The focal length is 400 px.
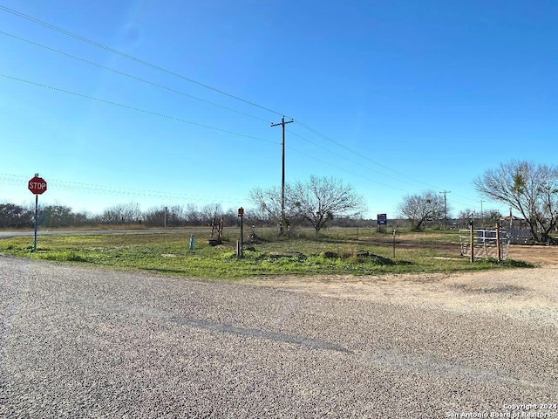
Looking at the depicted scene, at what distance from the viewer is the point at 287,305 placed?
23.8 feet

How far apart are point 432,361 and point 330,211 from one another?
125 feet

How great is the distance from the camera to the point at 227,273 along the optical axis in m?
12.5

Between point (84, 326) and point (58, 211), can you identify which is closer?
point (84, 326)

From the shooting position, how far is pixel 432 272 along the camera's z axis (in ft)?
44.2

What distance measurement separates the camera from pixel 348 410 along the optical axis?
3.18 meters

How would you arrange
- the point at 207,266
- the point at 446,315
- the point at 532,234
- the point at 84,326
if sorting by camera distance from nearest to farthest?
1. the point at 84,326
2. the point at 446,315
3. the point at 207,266
4. the point at 532,234

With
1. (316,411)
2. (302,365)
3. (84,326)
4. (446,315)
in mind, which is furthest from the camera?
(446,315)

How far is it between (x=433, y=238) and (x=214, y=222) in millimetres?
20801

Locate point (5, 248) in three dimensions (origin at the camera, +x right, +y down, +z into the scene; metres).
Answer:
(-14.03, 1.99, 20.36)

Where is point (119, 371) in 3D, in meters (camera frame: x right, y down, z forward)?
(-1.56, 1.59, 3.89)

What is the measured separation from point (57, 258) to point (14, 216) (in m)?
56.2

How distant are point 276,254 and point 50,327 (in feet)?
46.0

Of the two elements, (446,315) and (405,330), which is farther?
(446,315)

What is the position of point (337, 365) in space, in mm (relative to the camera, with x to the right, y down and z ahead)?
(616, 1629, 4152)

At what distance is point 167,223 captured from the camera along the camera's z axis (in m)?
67.9

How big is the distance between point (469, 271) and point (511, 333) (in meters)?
9.21

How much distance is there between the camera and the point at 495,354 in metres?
4.56

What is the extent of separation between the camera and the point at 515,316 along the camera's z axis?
21.7ft

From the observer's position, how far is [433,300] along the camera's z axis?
26.8 ft

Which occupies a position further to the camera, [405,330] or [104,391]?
[405,330]

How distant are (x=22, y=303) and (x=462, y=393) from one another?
6.90 meters

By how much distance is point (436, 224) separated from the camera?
219 ft
